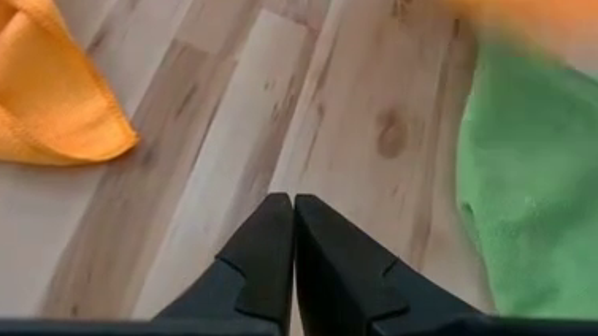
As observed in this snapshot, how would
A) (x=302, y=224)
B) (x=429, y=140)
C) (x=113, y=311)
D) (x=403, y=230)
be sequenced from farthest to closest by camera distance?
(x=429, y=140), (x=403, y=230), (x=113, y=311), (x=302, y=224)

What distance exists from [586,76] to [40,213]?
1.270 feet

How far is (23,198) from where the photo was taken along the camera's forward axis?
25.7 cm

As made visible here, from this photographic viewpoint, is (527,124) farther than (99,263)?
Yes

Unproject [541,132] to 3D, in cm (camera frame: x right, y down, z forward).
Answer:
(15.8, -2.4, 35.0)

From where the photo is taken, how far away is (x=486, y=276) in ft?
1.04

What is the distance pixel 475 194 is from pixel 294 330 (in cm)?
13.3

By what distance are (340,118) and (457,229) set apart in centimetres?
9.8

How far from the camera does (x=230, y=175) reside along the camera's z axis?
0.29m

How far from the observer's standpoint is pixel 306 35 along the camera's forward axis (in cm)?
34.8

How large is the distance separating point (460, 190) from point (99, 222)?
21.0 centimetres

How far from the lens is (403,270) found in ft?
0.24

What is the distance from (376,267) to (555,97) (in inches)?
13.00

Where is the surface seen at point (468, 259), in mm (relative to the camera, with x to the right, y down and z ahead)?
(99, 53, 318)

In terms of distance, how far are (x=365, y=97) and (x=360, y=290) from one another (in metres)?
0.28

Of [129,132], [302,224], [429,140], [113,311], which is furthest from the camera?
[429,140]

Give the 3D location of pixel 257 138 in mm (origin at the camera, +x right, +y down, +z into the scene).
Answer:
(-25, -18, 309)

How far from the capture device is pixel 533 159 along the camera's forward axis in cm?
33.8

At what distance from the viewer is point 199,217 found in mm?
281

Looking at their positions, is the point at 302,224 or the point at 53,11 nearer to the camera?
the point at 302,224

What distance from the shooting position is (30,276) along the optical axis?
24.5 centimetres

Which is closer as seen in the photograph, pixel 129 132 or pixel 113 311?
pixel 113 311

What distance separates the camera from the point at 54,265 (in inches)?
9.86
